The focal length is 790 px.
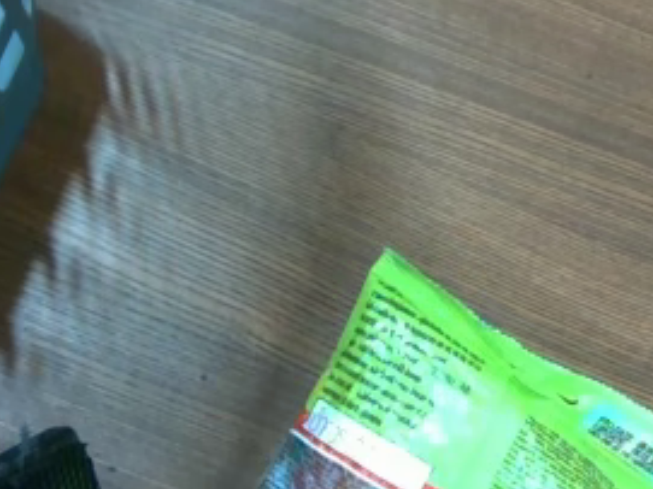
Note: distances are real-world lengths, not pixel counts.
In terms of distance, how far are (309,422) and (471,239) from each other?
10.2cm

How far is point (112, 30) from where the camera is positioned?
0.36 metres

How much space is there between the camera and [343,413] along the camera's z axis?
28.7 cm

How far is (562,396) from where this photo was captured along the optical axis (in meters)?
0.28

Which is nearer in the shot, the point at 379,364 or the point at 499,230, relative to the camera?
the point at 379,364

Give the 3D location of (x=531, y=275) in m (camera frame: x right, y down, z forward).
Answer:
(0.087, 0.014, 0.326)

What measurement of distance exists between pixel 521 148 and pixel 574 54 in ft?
0.18

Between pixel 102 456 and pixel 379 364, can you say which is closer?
pixel 379 364

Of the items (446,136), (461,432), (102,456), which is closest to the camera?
(461,432)

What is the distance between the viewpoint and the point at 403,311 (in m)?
0.29

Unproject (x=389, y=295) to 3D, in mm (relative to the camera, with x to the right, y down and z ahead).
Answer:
(24, 19, 296)

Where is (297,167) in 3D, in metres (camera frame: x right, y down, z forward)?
(-0.011, -0.033, 0.342)

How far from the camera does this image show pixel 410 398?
28.2cm

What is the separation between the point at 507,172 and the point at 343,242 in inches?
3.07

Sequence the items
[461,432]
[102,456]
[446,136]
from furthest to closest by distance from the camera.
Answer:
[446,136], [102,456], [461,432]

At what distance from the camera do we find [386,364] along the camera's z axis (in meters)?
0.29

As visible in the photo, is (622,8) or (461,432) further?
(622,8)

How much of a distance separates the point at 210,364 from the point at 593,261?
16.3cm

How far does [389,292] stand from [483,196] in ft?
0.23

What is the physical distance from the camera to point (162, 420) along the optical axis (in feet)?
1.05

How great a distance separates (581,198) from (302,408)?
14.7cm

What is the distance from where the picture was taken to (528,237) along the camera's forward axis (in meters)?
0.33

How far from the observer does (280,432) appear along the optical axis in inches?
12.44
